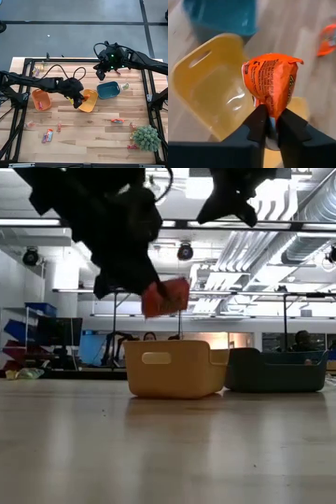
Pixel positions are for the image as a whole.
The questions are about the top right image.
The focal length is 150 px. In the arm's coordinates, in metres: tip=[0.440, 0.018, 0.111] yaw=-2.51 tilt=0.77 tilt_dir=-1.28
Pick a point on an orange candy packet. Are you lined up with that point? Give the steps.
Orange candy packet: pixel (270, 83)
Where the gripper would land if it went straight down: (271, 111)
Error right in the picture: about -0.010 m
Error up in the picture: about 0.012 m
Picture right, in the arm's axes = (cos(yaw), sin(yaw)) = (cos(-2.51), sin(-2.51)) = (-0.807, -0.590)
Picture up, in the arm's axes = (-sin(yaw), cos(yaw)) = (0.590, -0.807)
Move = error right * picture right + error up * picture up = -0.010 * (-0.807, -0.590) + 0.012 * (0.590, -0.807) = (0.015, -0.004) m
Goal = tip + move = (0.440, 0.018) + (0.015, -0.004) = (0.455, 0.014) m
Distance to move = sqrt(0.015^2 + (-0.004)^2) = 0.016 m
Lined up (within 0.02 m)? 0.016 < 0.02, so yes
